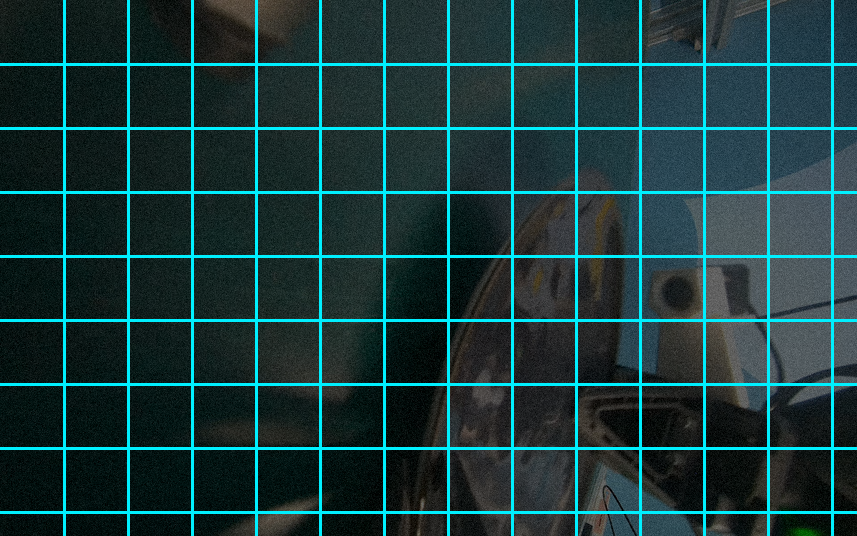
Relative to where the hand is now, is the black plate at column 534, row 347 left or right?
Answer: right
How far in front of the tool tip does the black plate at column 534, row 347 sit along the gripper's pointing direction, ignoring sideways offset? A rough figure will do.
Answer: 47 millimeters
